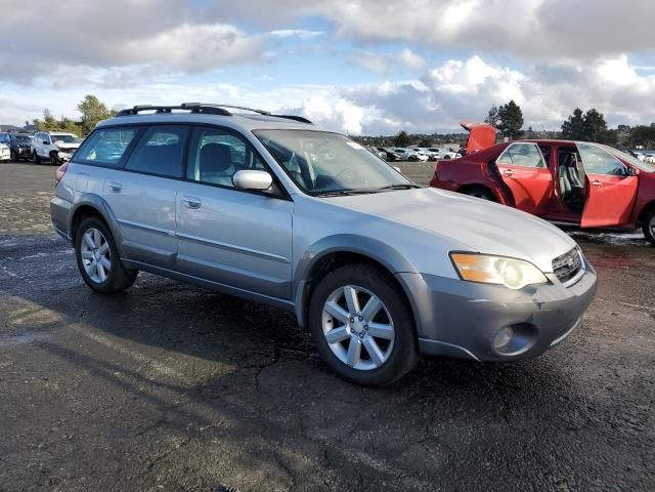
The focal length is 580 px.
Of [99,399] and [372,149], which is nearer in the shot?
[99,399]

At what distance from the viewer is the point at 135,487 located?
2490 millimetres

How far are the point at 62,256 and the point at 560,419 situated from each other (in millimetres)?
6313

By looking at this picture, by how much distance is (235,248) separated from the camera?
4.07 m

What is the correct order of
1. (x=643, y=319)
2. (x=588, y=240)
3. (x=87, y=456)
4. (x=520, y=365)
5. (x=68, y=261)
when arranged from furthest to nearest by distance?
1. (x=588, y=240)
2. (x=68, y=261)
3. (x=643, y=319)
4. (x=520, y=365)
5. (x=87, y=456)

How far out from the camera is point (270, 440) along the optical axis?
2869mm

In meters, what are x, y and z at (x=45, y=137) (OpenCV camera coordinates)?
(-14.95, -5.72, 30.61)

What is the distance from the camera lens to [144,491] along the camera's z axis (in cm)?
246

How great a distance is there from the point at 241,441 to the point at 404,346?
1.04m

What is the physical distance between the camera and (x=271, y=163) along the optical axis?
4.06 meters

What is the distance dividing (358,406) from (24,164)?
1334 inches

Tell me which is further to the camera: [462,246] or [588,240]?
[588,240]

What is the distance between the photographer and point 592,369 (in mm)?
3811

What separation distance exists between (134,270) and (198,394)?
220cm

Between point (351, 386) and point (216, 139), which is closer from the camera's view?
point (351, 386)

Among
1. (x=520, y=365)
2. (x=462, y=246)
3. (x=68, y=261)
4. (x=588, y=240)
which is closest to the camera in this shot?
(x=462, y=246)

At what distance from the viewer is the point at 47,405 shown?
10.6ft

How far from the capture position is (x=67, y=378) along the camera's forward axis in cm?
359

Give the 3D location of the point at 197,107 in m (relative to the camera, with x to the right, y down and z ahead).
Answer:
(-1.12, -1.19, 4.97)

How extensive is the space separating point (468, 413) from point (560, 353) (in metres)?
1.28

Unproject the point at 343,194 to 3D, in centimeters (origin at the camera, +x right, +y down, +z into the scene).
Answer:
(11, -36, 400)

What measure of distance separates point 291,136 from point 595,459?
2987 millimetres

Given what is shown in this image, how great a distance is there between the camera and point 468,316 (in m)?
3.10
